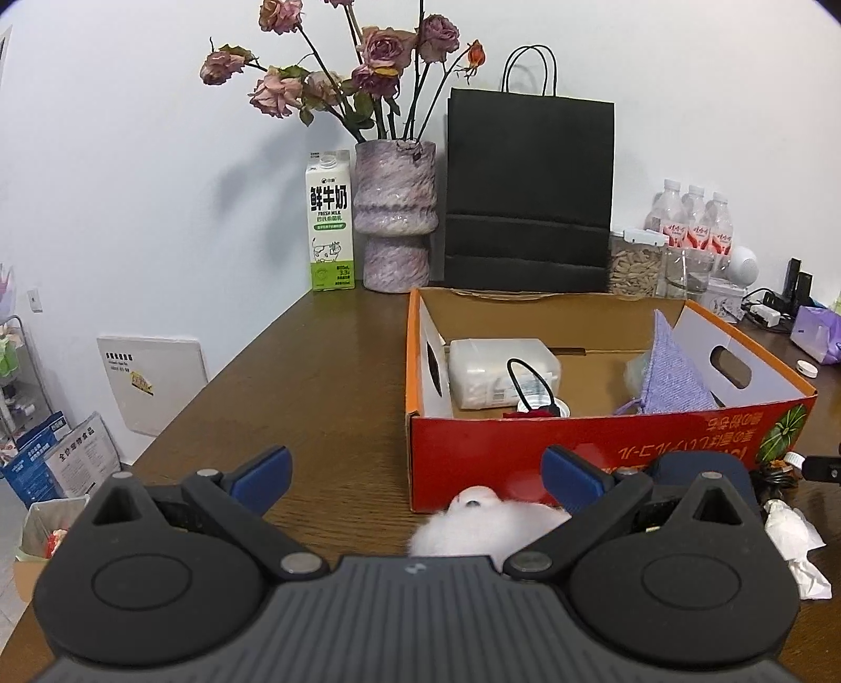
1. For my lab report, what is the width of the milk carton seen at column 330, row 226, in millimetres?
Something like 72 millimetres.
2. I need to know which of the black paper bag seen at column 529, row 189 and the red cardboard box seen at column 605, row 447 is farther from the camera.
The black paper bag is further.
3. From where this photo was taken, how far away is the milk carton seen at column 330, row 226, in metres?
About 0.603 metres.
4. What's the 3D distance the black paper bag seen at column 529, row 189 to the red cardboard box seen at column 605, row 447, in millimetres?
Just about 455 millimetres.
